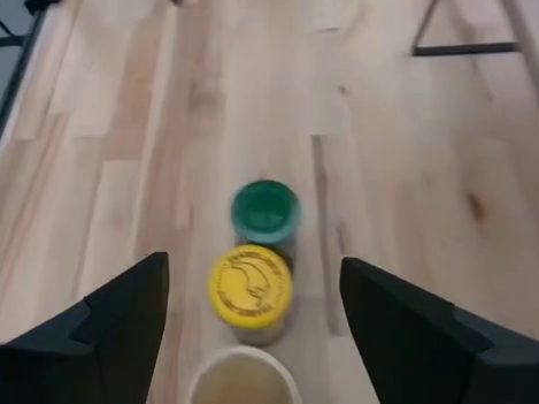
Input: What would you say the width of the lid @ 249,284 is? Use a full sentence.
Output: The true width of the lid @ 249,284 is 1.8 inches.
Input: So how far away from us is the lid @ 249,284 in this picture? Use a full sentence.
Output: The depth at the lid @ 249,284 is 8.4 inches.
